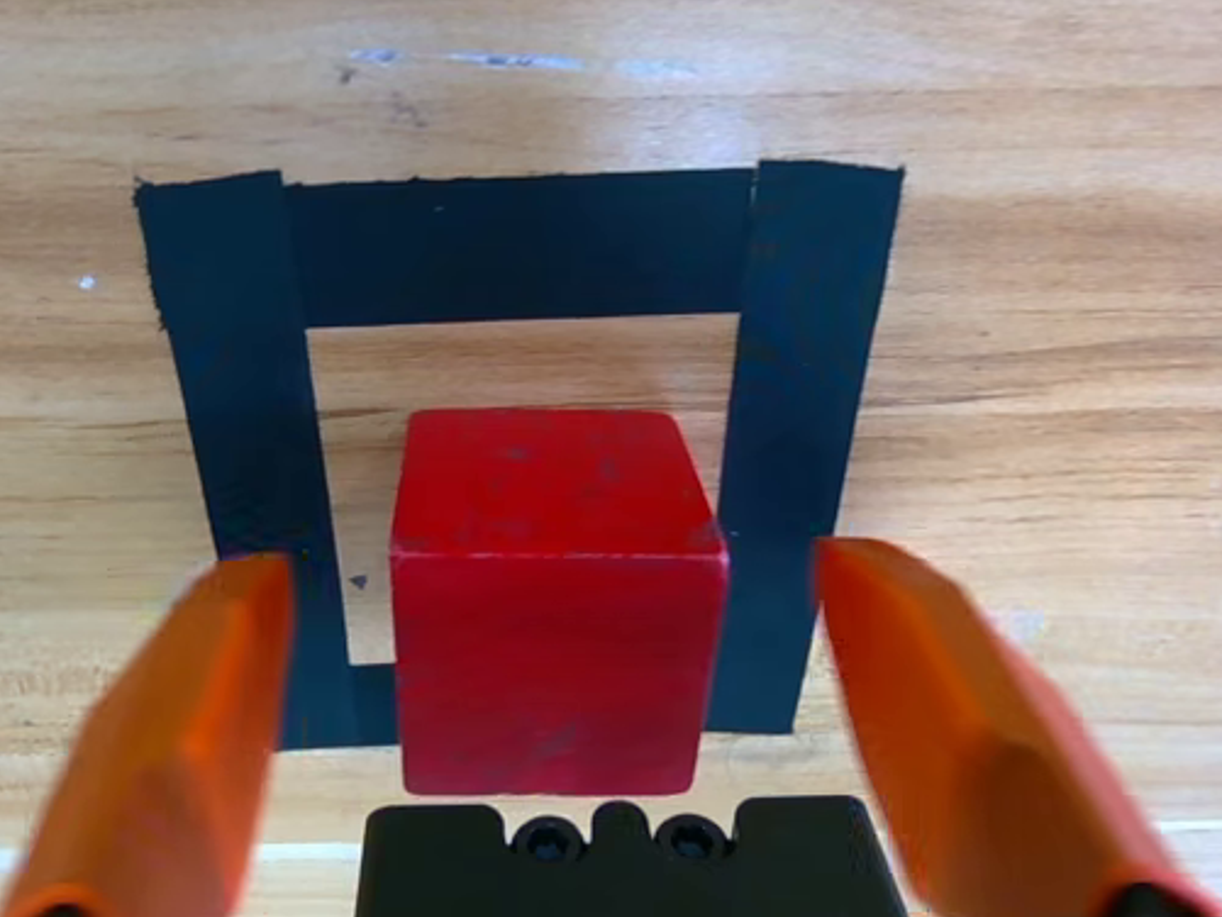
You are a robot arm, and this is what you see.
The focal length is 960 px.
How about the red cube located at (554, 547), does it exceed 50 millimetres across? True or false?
False
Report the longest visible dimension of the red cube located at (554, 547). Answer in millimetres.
Approx. 54 millimetres
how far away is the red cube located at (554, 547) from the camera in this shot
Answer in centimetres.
Approx. 11 centimetres
